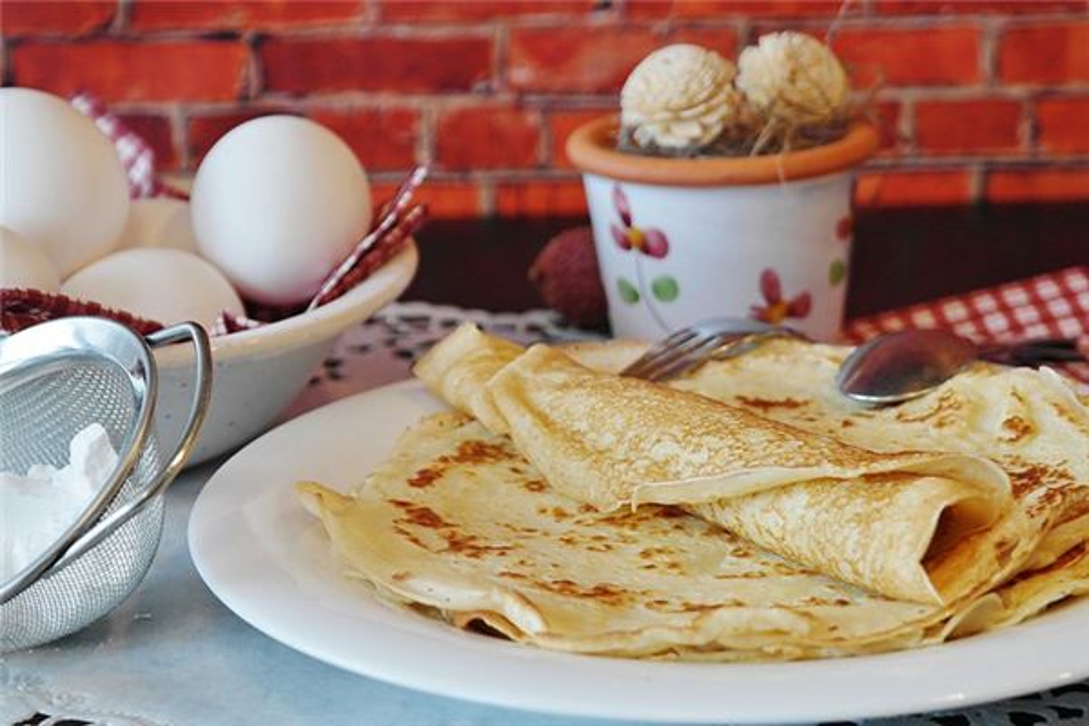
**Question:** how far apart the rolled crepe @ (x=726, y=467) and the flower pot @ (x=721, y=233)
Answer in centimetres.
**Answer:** 19

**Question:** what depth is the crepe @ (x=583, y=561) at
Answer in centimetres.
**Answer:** 57

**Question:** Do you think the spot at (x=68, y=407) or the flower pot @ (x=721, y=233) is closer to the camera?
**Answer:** spot at (x=68, y=407)

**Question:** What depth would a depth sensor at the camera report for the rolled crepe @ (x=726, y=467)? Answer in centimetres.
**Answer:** 57

